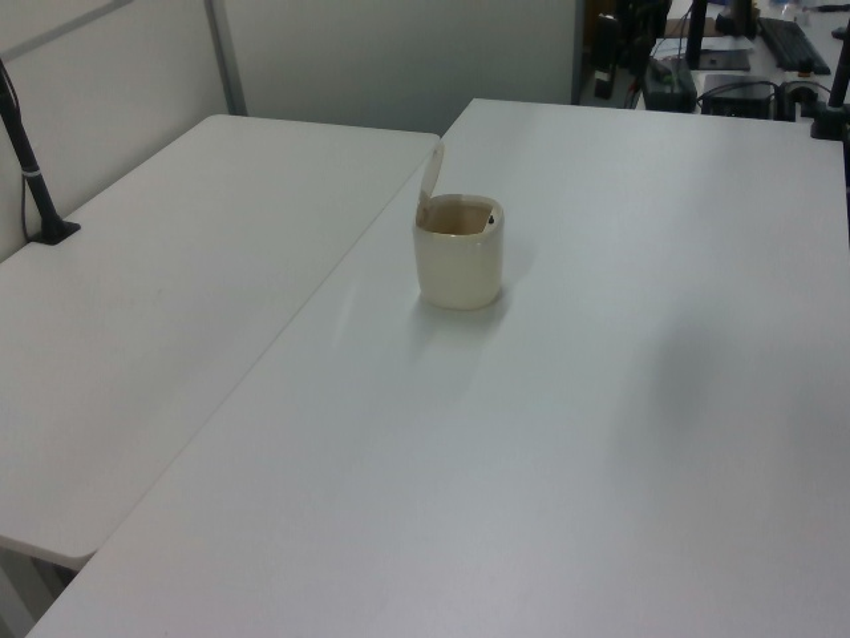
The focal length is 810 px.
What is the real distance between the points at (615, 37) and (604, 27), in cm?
1.7
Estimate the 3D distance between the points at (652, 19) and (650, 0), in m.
0.05
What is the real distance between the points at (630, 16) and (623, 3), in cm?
1.8
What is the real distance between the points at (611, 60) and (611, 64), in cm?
1.1
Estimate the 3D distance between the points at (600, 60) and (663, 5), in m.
0.13
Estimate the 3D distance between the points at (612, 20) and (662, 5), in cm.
12.1
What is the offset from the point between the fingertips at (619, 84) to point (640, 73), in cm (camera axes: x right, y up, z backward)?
3.3, 2.0, -2.2
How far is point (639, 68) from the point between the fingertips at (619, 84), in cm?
4.5
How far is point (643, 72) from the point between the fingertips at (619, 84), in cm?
4.5
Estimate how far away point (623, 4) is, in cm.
94.3
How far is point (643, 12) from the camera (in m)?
0.97
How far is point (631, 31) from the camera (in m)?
0.96
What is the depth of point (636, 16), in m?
0.96
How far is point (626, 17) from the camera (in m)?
0.95
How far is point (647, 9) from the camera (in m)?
0.98
